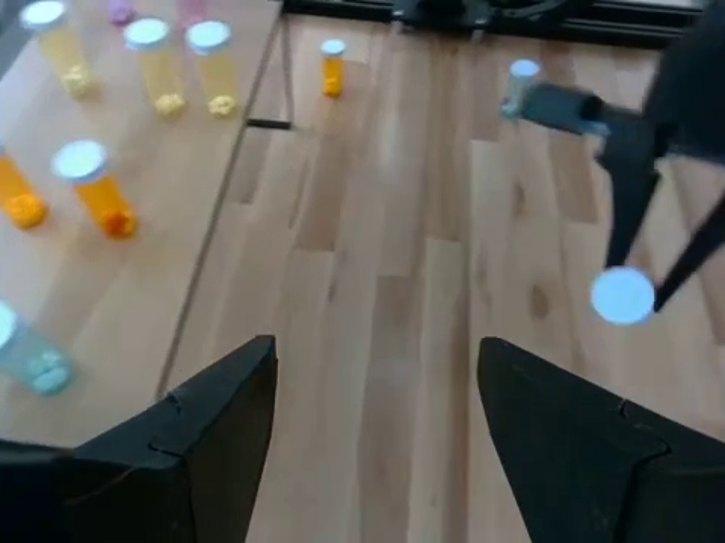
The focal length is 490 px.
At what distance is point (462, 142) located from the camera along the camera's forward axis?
548mm

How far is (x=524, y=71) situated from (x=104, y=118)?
16.14 inches

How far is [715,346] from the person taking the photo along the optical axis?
443 millimetres

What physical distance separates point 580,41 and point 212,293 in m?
0.569

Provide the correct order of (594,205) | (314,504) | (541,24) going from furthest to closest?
(541,24)
(594,205)
(314,504)

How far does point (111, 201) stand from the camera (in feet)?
0.893

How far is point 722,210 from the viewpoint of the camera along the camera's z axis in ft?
0.832

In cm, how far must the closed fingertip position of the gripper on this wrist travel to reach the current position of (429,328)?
33.2

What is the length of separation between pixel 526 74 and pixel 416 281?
0.838 feet

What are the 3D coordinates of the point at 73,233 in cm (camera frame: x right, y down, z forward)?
(-17.8, -2.4, 29.2)

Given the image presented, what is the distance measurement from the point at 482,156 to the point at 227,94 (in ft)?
0.974

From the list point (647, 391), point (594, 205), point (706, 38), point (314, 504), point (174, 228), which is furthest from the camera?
point (594, 205)

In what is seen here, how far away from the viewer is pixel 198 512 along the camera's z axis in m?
0.059

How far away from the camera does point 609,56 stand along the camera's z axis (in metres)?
0.638

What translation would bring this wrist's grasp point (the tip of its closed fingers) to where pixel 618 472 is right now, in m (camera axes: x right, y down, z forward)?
(0.028, 0.006, -0.045)

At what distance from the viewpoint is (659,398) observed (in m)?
0.417

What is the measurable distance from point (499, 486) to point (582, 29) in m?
0.571

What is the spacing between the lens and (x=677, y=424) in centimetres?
7.0

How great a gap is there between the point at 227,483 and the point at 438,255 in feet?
1.368

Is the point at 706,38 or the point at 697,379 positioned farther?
the point at 697,379

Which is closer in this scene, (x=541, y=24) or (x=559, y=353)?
(x=559, y=353)

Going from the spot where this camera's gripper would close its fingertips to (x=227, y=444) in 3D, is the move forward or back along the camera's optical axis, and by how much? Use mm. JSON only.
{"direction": "back", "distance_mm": 40}

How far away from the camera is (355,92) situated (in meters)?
0.580

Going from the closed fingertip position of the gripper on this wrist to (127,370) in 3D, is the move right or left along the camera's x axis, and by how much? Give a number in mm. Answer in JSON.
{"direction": "left", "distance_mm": 130}

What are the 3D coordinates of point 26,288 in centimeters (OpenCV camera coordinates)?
(-19.4, 1.0, 27.2)

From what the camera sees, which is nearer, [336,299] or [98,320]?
[98,320]

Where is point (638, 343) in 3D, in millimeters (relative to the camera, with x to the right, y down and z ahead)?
(244, 64, 440)
